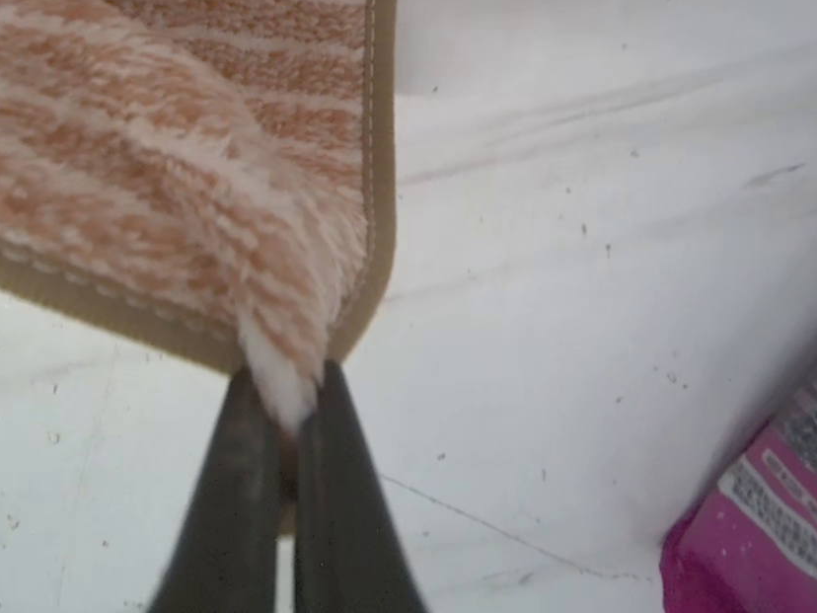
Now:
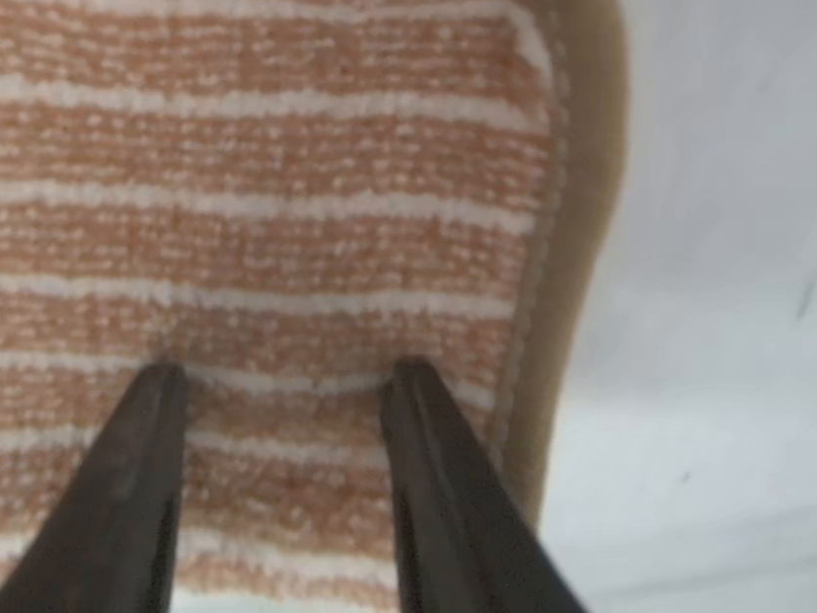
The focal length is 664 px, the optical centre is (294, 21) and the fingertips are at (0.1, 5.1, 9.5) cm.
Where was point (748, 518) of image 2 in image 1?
[483, 119]
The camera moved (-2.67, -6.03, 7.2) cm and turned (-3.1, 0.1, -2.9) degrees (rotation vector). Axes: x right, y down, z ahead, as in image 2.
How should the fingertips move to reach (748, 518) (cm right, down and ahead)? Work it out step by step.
Match in image 1: (483, 119)
Lens distortion: small
Corrected for the turn = (483, 119) rotated by (3.1, -0.1, 2.9) degrees = (476, 92)
Parallax in y = 92 - 518 = -426 px
Pixels from centre = 92 - 21 = 71 px
Depth = (focal length · move down - pixels from centre · move ahead) / parallax = (664 · (-6.03) - 71 · 7.2) / (-426) = (-4003.92 - 511.2) / (-426) = -4515.12 / (-426) = 10.6 cm
Right of the camera ≈ 7.3 cm
Down from the camera ≈ 7.4 cm
From the fingertips = (right, down, depth) - fingertips = (7.3, 7.4, 10.6) - (0.1, 5.1, 9.5) = (7.2, 2.3, 1.1) cm
Would closing now pinch that exact spot? no
